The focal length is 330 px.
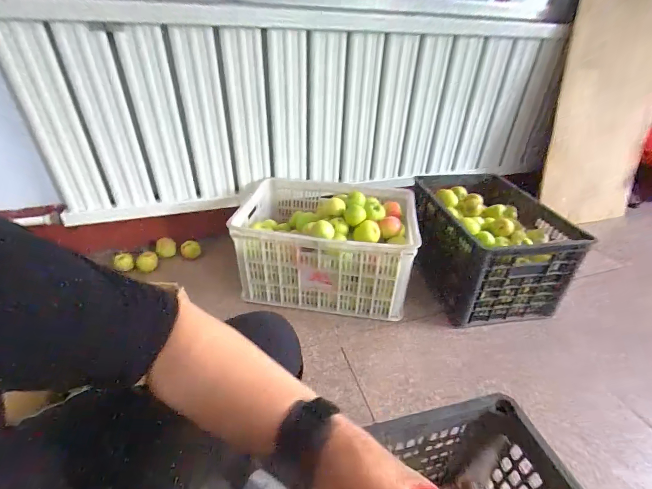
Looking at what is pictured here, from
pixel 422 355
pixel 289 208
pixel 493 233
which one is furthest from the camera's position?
pixel 289 208

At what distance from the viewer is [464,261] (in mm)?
926

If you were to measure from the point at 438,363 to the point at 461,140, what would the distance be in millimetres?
1081

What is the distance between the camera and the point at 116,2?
2.910 ft

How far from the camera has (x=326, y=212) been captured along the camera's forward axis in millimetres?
1015

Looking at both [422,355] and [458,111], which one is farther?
[458,111]

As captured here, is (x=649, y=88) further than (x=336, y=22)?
Yes

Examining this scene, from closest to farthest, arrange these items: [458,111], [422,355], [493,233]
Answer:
1. [422,355]
2. [493,233]
3. [458,111]

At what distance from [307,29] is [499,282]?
96.7 cm

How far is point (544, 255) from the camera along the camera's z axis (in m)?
0.883

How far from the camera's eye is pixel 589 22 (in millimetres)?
1159

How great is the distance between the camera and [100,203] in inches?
44.70

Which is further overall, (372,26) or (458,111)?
(458,111)

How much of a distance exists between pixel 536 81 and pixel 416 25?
639 millimetres

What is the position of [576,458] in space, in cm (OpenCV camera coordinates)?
(53.7, 46.0, 70.4)

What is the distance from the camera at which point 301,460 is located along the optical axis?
0.242m

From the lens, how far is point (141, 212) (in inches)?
45.11

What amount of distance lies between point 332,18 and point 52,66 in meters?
0.809

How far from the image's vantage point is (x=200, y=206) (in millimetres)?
1174

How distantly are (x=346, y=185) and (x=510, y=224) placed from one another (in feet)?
1.811

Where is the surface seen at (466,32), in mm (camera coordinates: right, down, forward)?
(479, -722, 1118)

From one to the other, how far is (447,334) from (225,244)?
0.828 metres

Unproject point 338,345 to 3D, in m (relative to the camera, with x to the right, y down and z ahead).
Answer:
(0.035, 0.289, 0.943)
